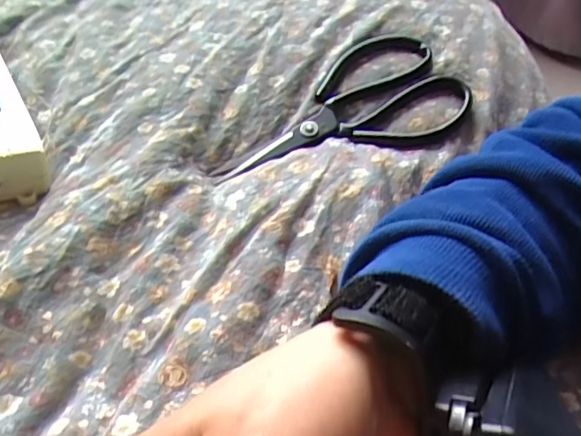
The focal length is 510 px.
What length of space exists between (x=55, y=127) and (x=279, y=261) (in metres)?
0.204

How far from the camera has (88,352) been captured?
0.266 metres

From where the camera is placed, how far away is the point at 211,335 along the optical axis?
0.819ft

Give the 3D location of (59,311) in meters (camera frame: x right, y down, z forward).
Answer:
(-0.120, 0.048, 0.274)

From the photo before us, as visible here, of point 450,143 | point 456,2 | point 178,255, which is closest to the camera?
point 178,255

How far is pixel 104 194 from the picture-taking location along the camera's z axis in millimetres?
311

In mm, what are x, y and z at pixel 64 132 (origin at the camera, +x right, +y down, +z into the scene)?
(-156, -59, 364)

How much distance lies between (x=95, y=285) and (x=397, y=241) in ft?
0.552

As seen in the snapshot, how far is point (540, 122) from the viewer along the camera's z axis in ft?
0.921

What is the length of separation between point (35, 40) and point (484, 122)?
14.19 inches

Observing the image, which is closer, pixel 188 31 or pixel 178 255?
pixel 178 255

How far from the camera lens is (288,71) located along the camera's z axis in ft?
1.193

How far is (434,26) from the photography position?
385 millimetres

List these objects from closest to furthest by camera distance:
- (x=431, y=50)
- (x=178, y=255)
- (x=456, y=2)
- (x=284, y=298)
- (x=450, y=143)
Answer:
(x=284, y=298) < (x=178, y=255) < (x=450, y=143) < (x=431, y=50) < (x=456, y=2)

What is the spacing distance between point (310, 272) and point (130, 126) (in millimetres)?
163

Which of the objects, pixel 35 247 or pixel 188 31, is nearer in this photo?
pixel 35 247

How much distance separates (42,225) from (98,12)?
0.724 ft

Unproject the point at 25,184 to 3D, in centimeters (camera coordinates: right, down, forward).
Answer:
(-16.5, -2.1, 33.0)

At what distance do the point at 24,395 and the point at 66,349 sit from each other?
0.027 m

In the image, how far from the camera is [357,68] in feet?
1.199

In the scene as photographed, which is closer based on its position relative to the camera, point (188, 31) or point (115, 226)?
point (115, 226)

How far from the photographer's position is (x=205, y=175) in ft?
1.101

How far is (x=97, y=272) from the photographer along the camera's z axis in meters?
0.288
